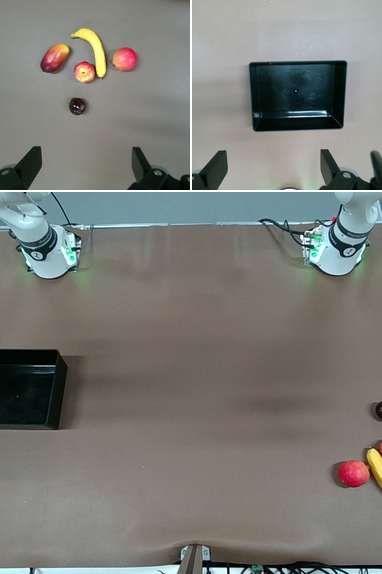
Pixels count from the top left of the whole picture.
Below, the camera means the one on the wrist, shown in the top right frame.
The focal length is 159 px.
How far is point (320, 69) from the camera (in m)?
0.612
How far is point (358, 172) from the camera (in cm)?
71.7
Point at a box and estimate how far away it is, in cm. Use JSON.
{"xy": [298, 95], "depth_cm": 63.5}
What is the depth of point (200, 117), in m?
0.649
